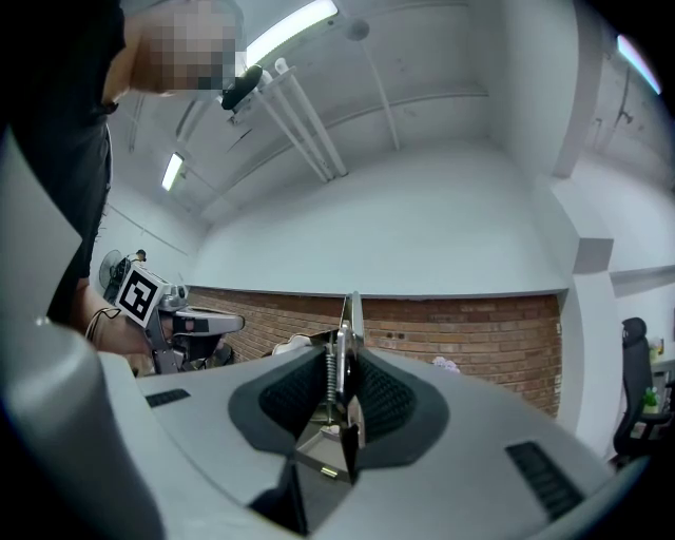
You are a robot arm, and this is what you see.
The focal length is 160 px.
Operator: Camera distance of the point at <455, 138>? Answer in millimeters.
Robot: Somewhere near 1225 mm.
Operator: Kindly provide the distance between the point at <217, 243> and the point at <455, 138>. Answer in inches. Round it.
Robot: Best guess: 158 in.
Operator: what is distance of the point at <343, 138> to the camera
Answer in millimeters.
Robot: It's about 1534 mm away.
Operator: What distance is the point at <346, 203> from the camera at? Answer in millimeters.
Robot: Roughly 1432 mm.
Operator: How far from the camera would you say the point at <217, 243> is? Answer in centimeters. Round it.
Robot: Approximately 264 cm.
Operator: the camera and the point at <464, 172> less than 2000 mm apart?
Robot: Yes.
